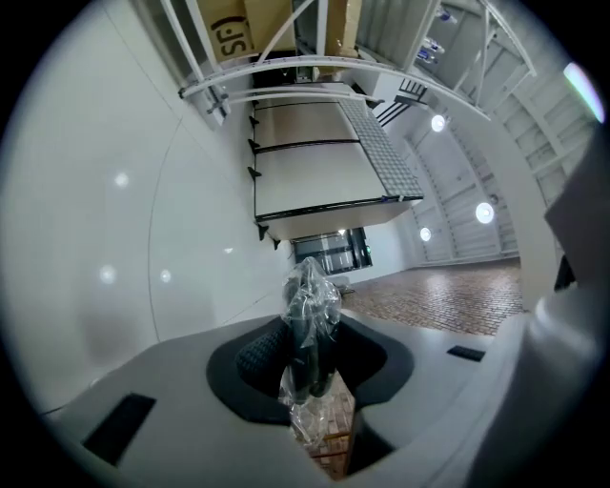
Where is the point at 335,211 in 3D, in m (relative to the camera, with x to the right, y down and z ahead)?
(0.277, -0.279, 1.315)

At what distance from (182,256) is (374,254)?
6.241 metres

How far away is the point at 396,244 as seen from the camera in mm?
5746

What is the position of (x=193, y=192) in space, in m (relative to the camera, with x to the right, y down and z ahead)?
(-0.448, -0.193, 0.468)

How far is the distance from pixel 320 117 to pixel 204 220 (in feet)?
6.612

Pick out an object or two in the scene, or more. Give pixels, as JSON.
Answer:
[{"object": "dark slipper", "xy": [307, 329]}]

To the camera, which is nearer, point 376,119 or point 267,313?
point 267,313

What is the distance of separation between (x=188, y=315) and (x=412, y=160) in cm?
761.0

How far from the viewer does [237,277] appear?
751mm

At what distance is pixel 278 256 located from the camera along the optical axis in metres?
2.202

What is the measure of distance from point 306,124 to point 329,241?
4.717 metres

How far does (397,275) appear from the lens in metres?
4.757

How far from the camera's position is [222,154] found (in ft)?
2.423

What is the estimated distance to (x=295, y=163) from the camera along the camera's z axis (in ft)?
4.648

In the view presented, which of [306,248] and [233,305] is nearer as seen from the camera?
[233,305]

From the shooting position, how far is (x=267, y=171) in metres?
1.392

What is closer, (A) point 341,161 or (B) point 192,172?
(B) point 192,172

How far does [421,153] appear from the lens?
439.3 cm
